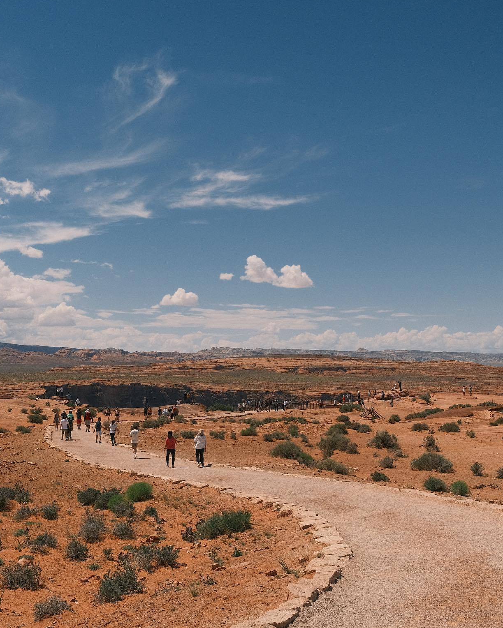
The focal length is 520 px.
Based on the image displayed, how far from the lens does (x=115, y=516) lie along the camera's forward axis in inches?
567

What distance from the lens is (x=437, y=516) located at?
466 inches

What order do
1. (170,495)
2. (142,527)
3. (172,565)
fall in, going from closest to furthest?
(172,565), (142,527), (170,495)

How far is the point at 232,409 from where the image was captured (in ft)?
187

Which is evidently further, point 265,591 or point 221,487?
point 221,487

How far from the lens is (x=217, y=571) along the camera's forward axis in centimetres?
944

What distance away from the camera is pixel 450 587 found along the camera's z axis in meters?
7.25

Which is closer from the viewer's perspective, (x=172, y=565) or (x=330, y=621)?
(x=330, y=621)

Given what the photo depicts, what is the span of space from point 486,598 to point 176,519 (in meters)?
8.99

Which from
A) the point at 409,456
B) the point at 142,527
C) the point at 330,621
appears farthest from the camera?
the point at 409,456

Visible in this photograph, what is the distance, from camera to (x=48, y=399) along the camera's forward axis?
6528 centimetres

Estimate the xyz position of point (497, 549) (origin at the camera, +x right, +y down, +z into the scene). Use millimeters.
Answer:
(4242, 4085, 9081)

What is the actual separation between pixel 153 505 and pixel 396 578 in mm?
9449

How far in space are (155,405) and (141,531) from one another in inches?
2627

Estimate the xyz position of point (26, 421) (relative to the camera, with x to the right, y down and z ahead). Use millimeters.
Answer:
(-18506, 8970, 42601)

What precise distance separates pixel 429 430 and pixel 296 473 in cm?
1806

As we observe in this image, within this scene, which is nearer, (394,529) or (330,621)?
(330,621)

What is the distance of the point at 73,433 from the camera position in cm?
3618

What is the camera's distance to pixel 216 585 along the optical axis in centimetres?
845

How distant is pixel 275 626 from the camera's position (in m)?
6.01

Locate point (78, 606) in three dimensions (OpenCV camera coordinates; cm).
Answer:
(-284, 482, 847)

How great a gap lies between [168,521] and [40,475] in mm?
8905

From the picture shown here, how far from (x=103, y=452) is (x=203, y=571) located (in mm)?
18554
